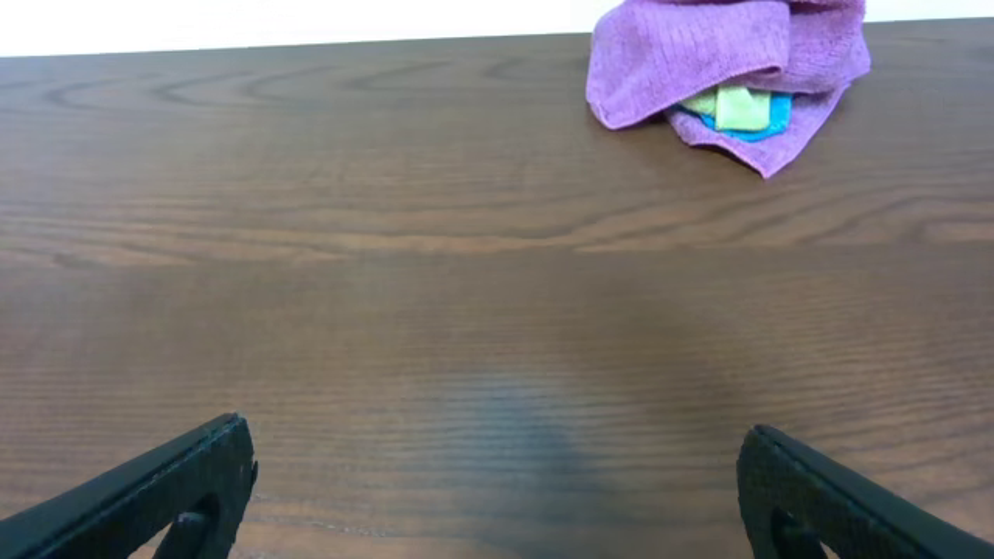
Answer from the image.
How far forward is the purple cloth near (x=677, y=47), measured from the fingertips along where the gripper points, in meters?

0.349

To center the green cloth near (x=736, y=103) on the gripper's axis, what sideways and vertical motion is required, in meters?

0.180 to the right, then 0.034 up

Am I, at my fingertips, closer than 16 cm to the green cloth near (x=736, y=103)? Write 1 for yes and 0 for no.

0

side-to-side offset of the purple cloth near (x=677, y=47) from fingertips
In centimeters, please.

13.9 to the right

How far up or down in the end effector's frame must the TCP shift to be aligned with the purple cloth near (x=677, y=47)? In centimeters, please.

7.2 up

